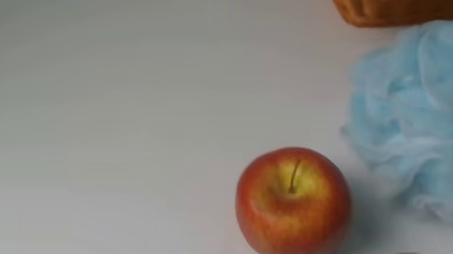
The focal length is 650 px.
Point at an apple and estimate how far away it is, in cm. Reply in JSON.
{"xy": [293, 206], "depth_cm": 42.6}
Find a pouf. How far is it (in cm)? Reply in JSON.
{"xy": [423, 117], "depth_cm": 42.7}
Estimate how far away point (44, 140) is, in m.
0.566
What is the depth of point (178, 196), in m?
0.521
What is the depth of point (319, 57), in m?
0.585
